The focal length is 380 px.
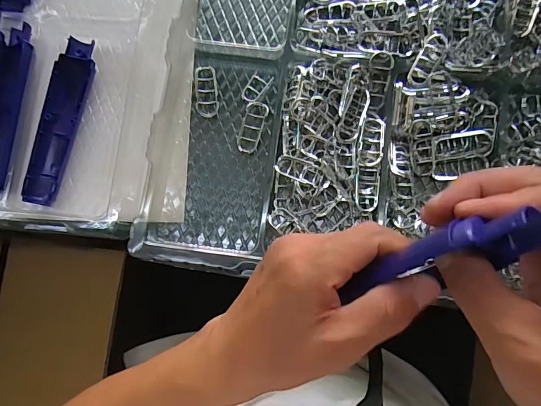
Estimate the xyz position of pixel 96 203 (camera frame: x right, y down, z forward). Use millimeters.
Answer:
(-174, 0, 378)

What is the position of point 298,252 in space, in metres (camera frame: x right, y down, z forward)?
(0.015, 0.027, 0.209)

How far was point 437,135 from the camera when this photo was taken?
0.360 m

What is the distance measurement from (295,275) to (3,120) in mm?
341

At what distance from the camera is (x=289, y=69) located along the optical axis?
37.3 cm

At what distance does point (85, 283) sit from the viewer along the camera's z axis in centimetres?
58.4

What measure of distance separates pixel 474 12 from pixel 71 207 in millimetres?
441

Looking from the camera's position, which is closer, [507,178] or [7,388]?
[507,178]

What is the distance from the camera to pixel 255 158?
37.4 cm

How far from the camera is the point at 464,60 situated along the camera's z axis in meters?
0.360

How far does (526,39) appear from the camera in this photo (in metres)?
0.381

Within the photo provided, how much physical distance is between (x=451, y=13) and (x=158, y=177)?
326 mm

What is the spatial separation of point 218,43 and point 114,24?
0.110 metres

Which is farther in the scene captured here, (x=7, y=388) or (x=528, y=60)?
(x=7, y=388)

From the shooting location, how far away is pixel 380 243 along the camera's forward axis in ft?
0.689

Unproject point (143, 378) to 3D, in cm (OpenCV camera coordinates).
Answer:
(-9.1, 12.5, 27.2)

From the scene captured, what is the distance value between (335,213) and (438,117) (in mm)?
132

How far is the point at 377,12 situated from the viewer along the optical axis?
0.376m

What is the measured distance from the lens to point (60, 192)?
371 millimetres

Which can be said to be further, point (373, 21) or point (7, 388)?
point (7, 388)

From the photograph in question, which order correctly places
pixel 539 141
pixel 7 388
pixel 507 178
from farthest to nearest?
pixel 7 388
pixel 539 141
pixel 507 178

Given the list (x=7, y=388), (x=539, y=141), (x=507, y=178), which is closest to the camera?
(x=507, y=178)

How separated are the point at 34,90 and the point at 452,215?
1.318ft
